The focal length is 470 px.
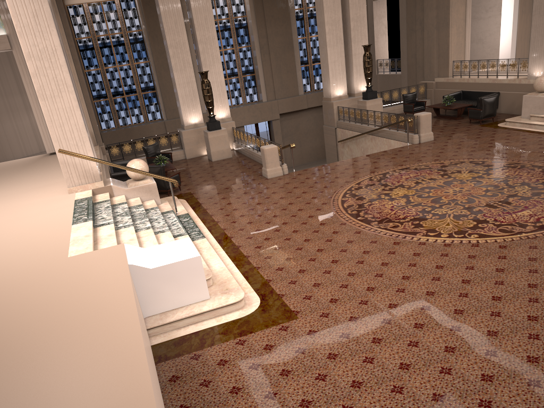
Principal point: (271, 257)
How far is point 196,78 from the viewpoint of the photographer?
2252 centimetres

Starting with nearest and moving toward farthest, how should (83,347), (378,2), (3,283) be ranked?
(83,347), (3,283), (378,2)

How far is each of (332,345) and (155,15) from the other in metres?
20.4

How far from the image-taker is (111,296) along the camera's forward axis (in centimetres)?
516

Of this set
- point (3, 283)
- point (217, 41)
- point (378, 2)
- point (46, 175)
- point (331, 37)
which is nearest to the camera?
point (3, 283)

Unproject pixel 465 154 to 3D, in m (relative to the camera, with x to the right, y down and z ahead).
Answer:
(4.97, -2.64, 12.01)

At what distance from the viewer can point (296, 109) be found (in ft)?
79.8

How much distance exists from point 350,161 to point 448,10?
940cm

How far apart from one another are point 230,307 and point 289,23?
2071 centimetres

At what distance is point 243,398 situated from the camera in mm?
4788

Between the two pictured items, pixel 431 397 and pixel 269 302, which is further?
pixel 269 302

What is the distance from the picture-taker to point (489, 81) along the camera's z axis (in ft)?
54.4

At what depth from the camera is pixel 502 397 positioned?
4299 millimetres

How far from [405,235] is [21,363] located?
602 cm

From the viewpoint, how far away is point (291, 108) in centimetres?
2420

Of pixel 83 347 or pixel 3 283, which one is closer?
pixel 83 347

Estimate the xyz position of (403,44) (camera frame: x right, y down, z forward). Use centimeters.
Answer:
(586, -951, 2085)

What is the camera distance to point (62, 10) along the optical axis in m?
14.2

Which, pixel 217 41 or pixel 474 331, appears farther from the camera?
pixel 217 41

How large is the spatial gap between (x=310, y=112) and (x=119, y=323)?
22690 mm

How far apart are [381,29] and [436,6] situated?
15.8ft

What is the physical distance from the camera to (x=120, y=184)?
1059cm

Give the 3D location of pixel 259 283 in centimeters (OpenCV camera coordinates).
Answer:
(-19, 39, 707)
